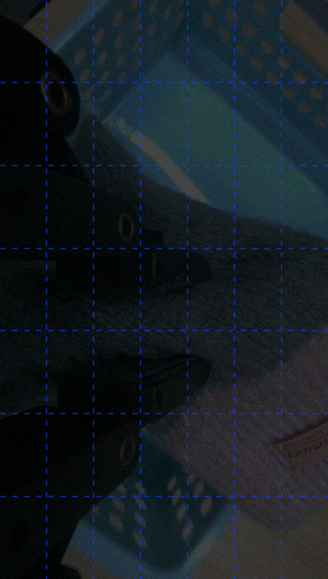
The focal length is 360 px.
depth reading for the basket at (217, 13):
239 mm
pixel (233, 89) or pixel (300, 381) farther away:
Pixel (233, 89)
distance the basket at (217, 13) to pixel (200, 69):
35 mm
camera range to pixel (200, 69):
265 mm
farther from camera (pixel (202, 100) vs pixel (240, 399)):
Pixel (202, 100)
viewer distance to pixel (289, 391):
118 mm
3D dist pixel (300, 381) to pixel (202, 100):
226 mm
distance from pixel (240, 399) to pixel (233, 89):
241 mm
